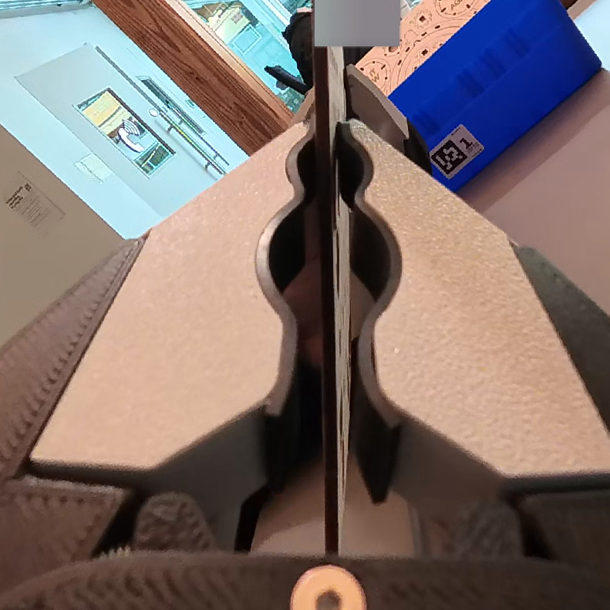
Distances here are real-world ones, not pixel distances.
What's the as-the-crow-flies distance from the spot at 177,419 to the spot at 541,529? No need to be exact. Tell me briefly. About 4 centimetres apart.
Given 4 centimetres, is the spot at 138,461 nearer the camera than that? No
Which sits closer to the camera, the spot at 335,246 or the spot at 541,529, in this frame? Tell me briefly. The spot at 541,529 is nearer.
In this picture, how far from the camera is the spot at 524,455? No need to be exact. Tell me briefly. Roughly 7 centimetres from the viewpoint.
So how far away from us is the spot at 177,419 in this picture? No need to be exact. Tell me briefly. The depth is 7 centimetres.
